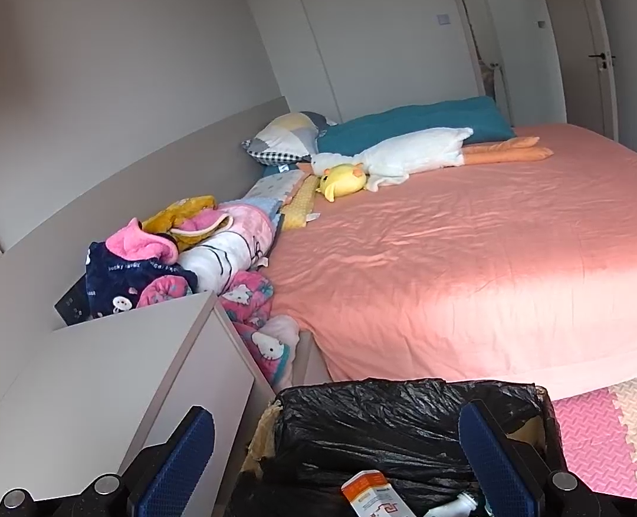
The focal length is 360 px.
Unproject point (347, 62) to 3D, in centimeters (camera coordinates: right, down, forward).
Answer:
(20.3, -157.2, 257.9)

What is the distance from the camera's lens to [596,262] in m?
0.70

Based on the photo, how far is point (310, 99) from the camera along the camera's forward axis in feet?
9.06

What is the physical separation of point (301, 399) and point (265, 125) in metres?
2.15

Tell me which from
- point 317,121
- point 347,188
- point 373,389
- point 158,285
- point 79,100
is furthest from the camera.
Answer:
point 317,121

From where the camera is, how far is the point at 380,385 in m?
0.38

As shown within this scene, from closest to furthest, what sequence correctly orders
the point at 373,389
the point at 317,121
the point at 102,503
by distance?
the point at 102,503 < the point at 373,389 < the point at 317,121

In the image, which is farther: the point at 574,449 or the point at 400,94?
the point at 400,94

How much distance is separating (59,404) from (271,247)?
3.106ft

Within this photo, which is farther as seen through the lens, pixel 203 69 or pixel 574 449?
pixel 203 69

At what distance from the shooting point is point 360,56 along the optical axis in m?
2.54

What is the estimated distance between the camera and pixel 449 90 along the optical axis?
2.59 m

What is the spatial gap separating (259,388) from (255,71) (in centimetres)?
232.7

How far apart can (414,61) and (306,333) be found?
2.54 m

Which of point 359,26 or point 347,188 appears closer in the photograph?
point 347,188

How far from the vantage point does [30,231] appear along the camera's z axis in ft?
2.14

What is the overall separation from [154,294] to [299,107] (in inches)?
99.24

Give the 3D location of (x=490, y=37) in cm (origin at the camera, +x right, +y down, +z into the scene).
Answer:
(178.5, -250.4, 308.9)

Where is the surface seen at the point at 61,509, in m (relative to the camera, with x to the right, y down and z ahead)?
(-0.072, 0.063, 0.061)

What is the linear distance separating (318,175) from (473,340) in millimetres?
1196

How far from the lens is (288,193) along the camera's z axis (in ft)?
5.08

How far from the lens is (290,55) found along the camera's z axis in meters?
2.58

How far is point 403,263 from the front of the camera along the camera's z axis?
3.138ft
